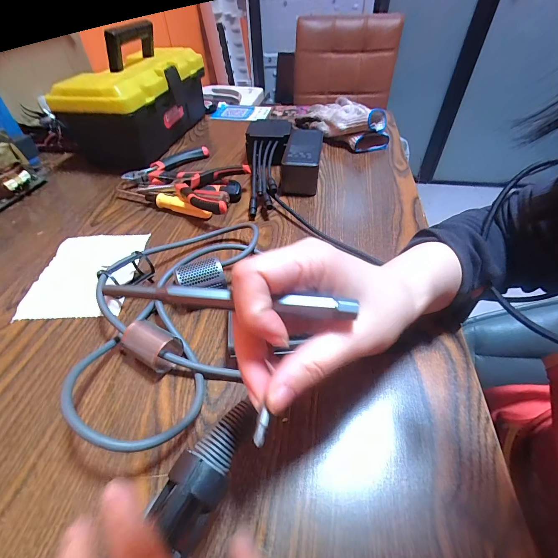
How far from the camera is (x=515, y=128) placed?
4.831 feet

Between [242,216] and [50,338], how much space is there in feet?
0.829

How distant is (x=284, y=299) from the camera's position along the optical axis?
0.457 feet

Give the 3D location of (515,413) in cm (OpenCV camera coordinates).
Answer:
(29.8, 17.0, 37.3)

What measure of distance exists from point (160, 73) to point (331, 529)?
2.085 ft

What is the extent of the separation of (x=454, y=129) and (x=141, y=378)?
5.850 feet

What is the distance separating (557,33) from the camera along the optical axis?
117.5 centimetres

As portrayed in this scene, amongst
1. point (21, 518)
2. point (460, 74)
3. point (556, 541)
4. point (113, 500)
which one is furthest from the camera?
point (460, 74)

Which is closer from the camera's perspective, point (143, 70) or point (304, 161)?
point (304, 161)

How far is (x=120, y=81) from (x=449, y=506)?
0.590 metres

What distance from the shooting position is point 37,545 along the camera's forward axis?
0.576 ft

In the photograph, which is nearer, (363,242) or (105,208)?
(363,242)

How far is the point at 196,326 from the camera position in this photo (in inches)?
11.26

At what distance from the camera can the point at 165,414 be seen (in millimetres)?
227

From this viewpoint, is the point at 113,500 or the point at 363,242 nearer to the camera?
the point at 113,500

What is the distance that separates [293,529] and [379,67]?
3.859 feet

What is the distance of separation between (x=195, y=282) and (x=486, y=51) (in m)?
1.606

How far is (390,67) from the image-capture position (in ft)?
3.288

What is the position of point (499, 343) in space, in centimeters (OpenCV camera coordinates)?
(34.9, 10.2, 46.8)

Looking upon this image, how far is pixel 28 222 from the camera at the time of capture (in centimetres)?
40.7

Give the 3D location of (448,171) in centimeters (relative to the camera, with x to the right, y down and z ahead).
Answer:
(93.5, -59.1, 163.2)

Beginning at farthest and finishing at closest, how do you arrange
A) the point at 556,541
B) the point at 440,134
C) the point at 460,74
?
the point at 440,134
the point at 460,74
the point at 556,541

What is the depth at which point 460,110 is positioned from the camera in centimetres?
140.6
